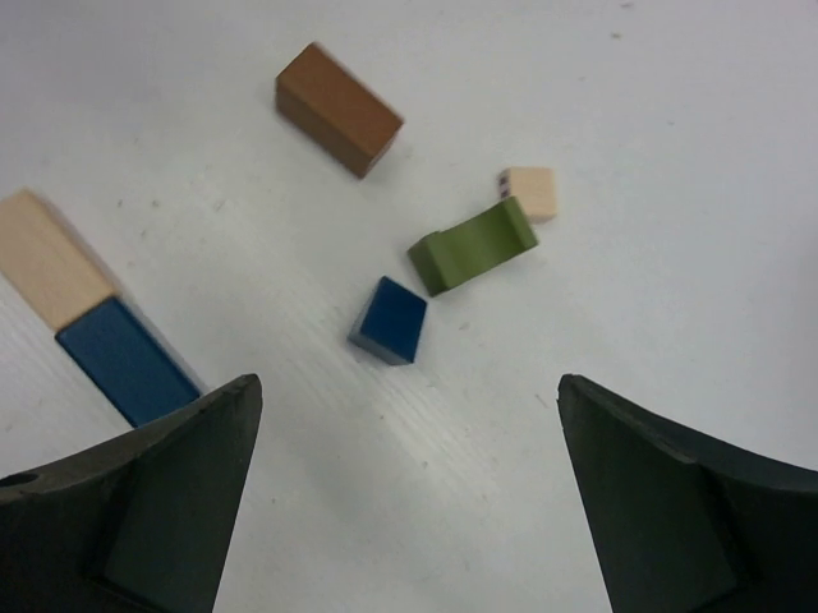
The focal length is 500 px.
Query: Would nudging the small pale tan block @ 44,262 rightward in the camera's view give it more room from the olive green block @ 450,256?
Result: No.
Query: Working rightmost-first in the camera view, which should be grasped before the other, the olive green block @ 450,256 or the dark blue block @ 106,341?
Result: The olive green block.
